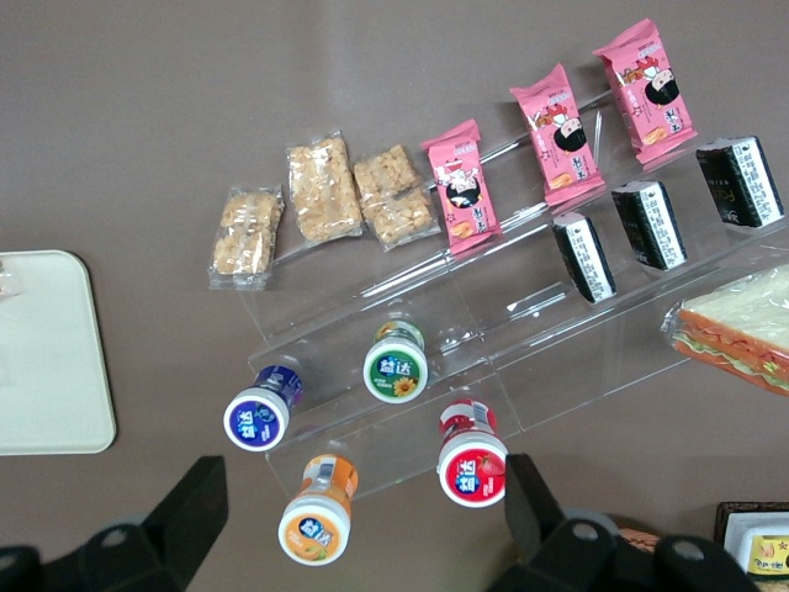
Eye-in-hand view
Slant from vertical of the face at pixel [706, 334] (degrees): 19 degrees
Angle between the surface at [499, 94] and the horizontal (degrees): 0 degrees
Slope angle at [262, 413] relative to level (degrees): 3 degrees
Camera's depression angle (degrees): 78 degrees
